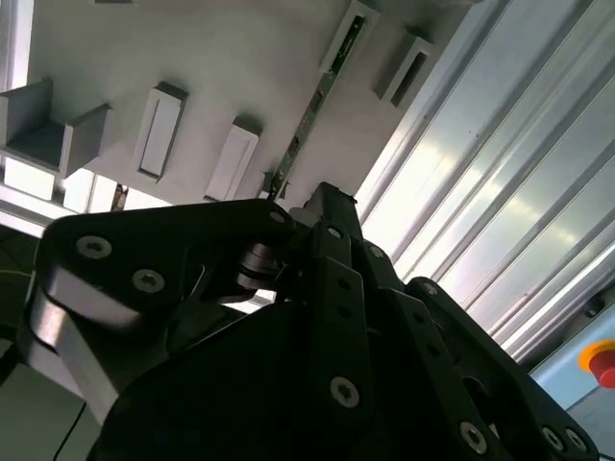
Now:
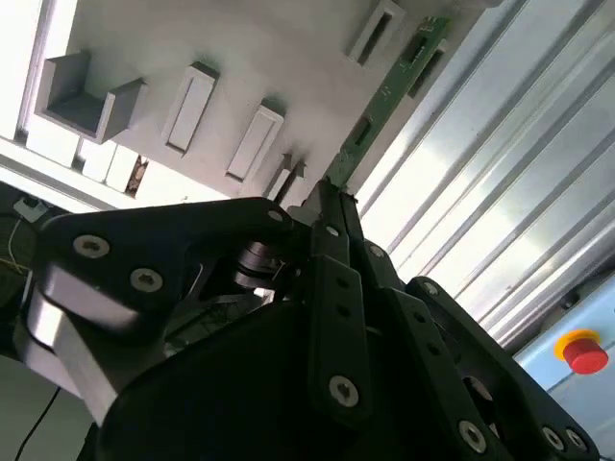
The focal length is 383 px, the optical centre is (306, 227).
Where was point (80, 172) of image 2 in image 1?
[61, 204]
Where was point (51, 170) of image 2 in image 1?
[31, 204]
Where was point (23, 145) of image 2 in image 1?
[2, 182]
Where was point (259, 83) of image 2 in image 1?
[230, 101]
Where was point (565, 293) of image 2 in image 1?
[587, 300]
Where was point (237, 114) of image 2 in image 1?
[211, 134]
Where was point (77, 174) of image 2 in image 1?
[58, 207]
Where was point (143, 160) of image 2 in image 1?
[124, 188]
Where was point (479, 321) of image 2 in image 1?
[493, 332]
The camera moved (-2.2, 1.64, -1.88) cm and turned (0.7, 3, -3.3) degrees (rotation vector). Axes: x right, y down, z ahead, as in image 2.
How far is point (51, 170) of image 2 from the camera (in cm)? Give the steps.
Match in image 1: (31, 204)
Lens distortion: small
Corrected for the turn = (31, 204) rotated by (-0.7, -3, 3.3) degrees = (1, 191)
Disparity in x = 1 - 51 = -50 px
Pixels from centre = 1 - 306 = -305 px
Depth = (focal length × move right - pixels from centre × move ahead) / disparity = (383 × (-2.2) - (-305) × (-1.88)) / (-50) = (-842.6 - 573.4) / (-50) = -1416 / (-50) = 28.3 cm
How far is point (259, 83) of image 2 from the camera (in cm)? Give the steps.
Match in image 1: (230, 101)
Lens distortion: small
Corrected for the turn = (230, 101) rotated by (-0.7, -3, 3.3) degrees = (217, 100)
Disparity in x = 217 - 259 = -42 px
Pixels from centre = 217 - 306 = -89 px
Depth = (focal length × move right - pixels from centre × move ahead) / disparity = (383 × (-2.2) - (-89) × (-1.88)) / (-42) = (-842.6 - 167.32) / (-42) = -1009.92 / (-42) = 24.0 cm
